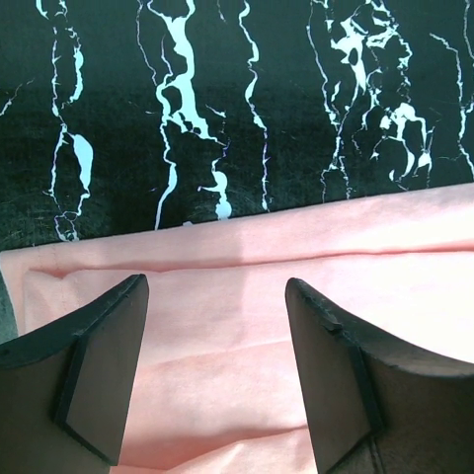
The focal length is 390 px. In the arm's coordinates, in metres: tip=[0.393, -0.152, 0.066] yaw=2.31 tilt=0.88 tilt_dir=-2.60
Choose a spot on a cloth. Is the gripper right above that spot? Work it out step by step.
Cloth: pixel (434, 266)
Where the gripper would land: (196, 277)
Error right in the image: about 0.141 m
Error up in the image: about 0.004 m
Image right, in the arm's axes = (cos(yaw), sin(yaw)) = (cos(2.31), sin(2.31)) = (-0.674, 0.739)
Image up, in the arm's axes = (-sin(yaw), cos(yaw)) = (-0.739, -0.674)
Move = error right * image right + error up * image up = 0.141 * (-0.674, 0.739) + 0.004 * (-0.739, -0.674) = (-0.098, 0.102) m
Goal = tip + move = (0.393, -0.152) + (-0.098, 0.102) = (0.295, -0.050) m
Length of the move = sqrt((-0.098)^2 + 0.102^2) = 0.141 m
Lined up (within 0.02 m)? 0.141 >= 0.02, so no
